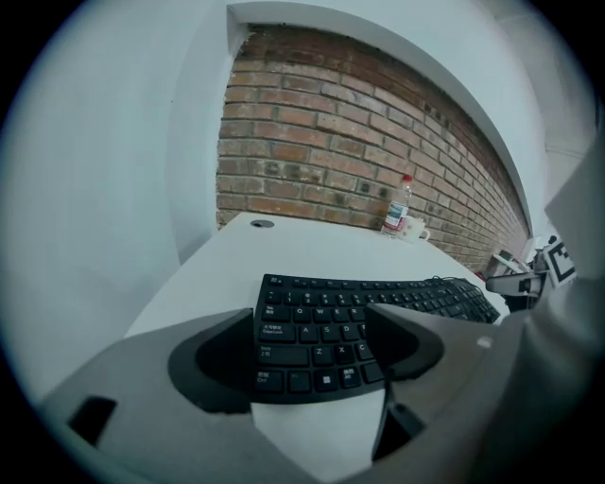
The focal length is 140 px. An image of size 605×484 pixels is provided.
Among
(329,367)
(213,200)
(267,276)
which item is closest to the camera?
(329,367)

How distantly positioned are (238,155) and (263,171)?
93 mm

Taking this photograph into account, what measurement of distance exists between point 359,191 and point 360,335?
0.454 meters

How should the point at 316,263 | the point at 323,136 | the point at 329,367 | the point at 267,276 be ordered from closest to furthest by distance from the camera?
the point at 329,367
the point at 267,276
the point at 316,263
the point at 323,136

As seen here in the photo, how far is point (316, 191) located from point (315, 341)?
0.425 meters

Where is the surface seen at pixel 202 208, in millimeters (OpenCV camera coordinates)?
(-313, -100, 378)

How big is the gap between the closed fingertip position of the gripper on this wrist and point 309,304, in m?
0.031

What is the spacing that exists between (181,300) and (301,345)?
14.7 centimetres

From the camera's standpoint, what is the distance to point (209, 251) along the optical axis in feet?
0.747

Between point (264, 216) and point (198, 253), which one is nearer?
point (198, 253)

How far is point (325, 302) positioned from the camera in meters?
0.142

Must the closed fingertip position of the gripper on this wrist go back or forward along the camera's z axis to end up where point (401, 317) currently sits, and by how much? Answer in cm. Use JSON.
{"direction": "back", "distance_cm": 5.4}

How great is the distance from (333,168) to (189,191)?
0.422m

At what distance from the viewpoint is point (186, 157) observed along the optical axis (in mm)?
260

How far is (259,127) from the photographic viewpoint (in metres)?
0.349

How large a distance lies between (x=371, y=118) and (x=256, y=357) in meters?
0.616

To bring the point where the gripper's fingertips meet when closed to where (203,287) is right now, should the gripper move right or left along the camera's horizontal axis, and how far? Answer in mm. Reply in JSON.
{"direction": "left", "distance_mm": 139}

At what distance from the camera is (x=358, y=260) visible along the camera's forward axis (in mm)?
294

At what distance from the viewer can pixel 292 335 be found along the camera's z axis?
0.350ft

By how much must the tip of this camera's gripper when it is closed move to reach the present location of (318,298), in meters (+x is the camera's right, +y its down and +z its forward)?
(0.006, 0.008, 0.037)

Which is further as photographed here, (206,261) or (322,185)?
(322,185)

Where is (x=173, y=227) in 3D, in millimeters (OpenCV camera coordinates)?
(-315, -33, 270)

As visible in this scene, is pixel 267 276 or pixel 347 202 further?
pixel 347 202

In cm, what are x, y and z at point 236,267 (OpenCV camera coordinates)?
(-10.5, 4.1, 20.6)

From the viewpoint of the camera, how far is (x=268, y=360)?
86 mm

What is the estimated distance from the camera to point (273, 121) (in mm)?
347

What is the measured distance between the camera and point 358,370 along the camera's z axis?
8.7cm
